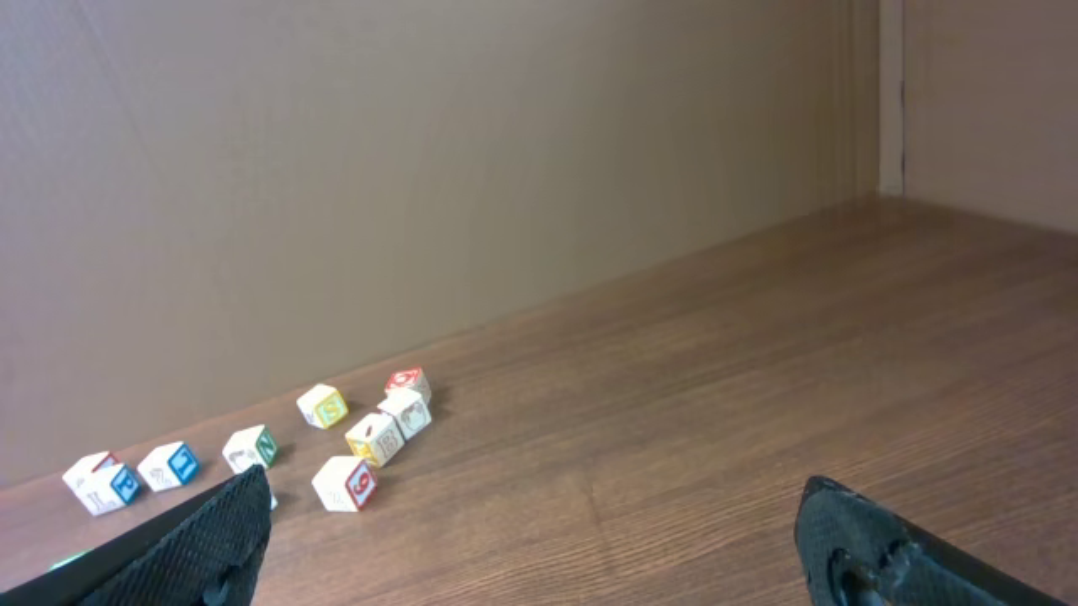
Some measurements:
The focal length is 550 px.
Prompt: Could you tell me whether the cream cube seen at x=342, y=482 would fit into a gap 10 cm wide? Answer yes or no.
Response: Yes

Prompt: Do you think the cream cube seen at x=342, y=482 or the football cube seen at x=170, y=463 is closer to the camera?
Response: The cream cube

